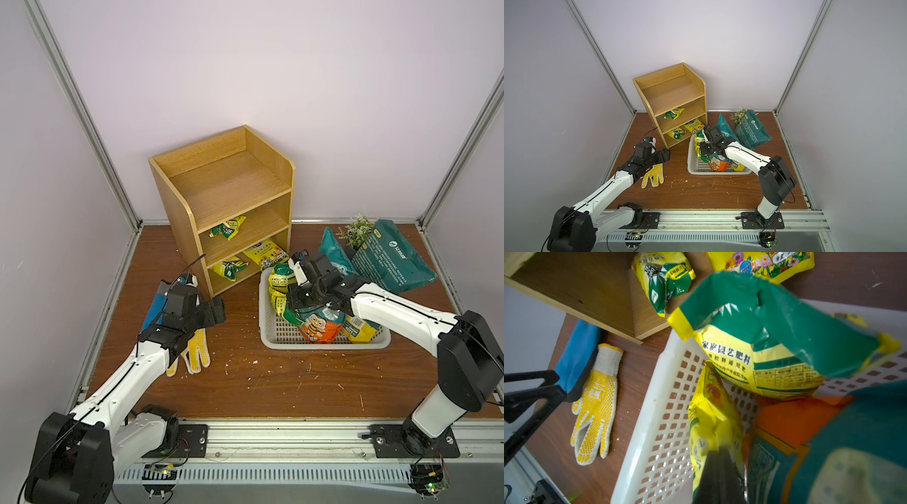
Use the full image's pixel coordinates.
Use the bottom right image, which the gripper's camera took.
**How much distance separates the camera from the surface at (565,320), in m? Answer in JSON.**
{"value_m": 0.405}

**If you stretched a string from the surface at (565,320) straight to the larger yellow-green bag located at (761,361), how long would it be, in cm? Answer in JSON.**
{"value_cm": 56.6}

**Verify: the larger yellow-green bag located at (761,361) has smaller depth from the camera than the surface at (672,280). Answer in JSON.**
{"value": true}

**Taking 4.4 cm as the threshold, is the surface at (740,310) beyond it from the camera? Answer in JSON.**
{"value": true}

